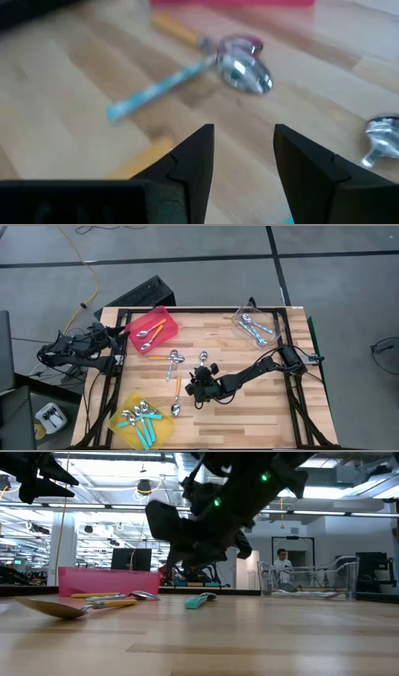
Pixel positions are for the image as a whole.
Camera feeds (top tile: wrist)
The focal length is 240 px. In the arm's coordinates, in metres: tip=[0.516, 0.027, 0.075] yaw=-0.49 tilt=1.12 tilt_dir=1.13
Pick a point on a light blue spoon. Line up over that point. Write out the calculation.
Light blue spoon: pixel (157, 88)
Spot straight below the gripper: (249, 193)
Error right in the image ≈ -0.077 m
Error up in the image ≈ 0.094 m
Image right, in the arm's axes = (cos(yaw), sin(yaw)) = (cos(-0.49), sin(-0.49)) = (0.882, -0.471)
Image up, in the arm's axes = (-sin(yaw), cos(yaw)) = (0.471, 0.882)
Move = error right · image right + error up · image up = -0.077 · (0.882, -0.471) + 0.094 · (0.471, 0.882) = (-0.024, 0.119) m
New position = tip + move = (0.516, 0.027) + (-0.024, 0.119) = (0.492, 0.146) m
Distance to move = √((-0.024)² + 0.119²) = 0.121 m
Lined up to begin with (within 0.02 m)? 0.121 ≥ 0.02, so no
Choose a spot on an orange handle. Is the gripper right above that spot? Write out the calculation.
Orange handle: pixel (142, 160)
Spot straight below the gripper: (249, 193)
Error right in the image ≈ -0.077 m
Error up in the image ≈ 0.023 m
Image right, in the arm's axes = (cos(yaw), sin(yaw)) = (cos(-0.49), sin(-0.49)) = (0.882, -0.471)
Image up, in the arm's axes = (-sin(yaw), cos(yaw)) = (0.471, 0.882)
Move = error right · image right + error up · image up = -0.077 · (0.882, -0.471) + 0.023 · (0.471, 0.882) = (-0.057, 0.057) m
New position = tip + move = (0.516, 0.027) + (-0.057, 0.057) = (0.459, 0.084) m
Distance to move = √((-0.057)² + 0.057²) = 0.081 m
Lined up (within 0.02 m)? 0.081 ≥ 0.02, so no
